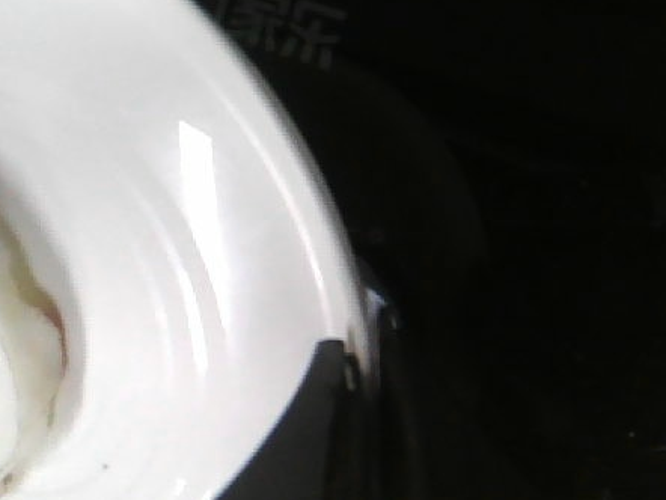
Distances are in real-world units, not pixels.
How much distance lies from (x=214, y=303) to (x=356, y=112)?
2.70 inches

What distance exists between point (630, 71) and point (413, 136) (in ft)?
0.164

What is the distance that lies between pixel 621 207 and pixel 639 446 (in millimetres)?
52

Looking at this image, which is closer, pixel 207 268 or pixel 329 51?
pixel 207 268

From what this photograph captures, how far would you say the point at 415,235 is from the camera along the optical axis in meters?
0.174

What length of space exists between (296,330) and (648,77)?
0.320ft

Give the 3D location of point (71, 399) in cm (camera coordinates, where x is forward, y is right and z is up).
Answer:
(14.4, -4.9, -2.8)

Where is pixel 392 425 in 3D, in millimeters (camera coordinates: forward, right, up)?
(88, 7, -20)

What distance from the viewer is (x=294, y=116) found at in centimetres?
18.1

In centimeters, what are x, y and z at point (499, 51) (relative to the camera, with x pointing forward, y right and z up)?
(16.8, 3.9, 4.6)

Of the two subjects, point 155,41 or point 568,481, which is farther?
point 568,481

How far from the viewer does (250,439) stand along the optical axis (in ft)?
0.431

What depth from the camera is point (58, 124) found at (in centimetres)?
13.1

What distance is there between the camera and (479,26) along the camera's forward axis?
169mm

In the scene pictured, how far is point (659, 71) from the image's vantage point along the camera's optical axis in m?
0.158

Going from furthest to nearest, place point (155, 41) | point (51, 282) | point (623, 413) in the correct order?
1. point (623, 413)
2. point (51, 282)
3. point (155, 41)

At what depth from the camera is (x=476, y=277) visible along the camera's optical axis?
0.562 feet

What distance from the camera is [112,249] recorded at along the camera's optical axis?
0.438 feet

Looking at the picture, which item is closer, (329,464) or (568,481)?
(329,464)

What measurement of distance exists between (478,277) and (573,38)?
58 millimetres

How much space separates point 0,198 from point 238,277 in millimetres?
49

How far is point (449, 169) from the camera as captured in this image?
0.172m

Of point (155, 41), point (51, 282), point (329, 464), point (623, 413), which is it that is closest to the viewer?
point (329, 464)
